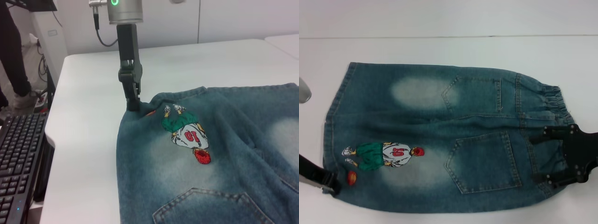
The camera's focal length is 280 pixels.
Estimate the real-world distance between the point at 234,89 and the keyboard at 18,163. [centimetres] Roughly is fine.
52
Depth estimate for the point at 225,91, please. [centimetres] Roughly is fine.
57
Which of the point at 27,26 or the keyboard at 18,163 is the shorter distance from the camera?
keyboard at 18,163
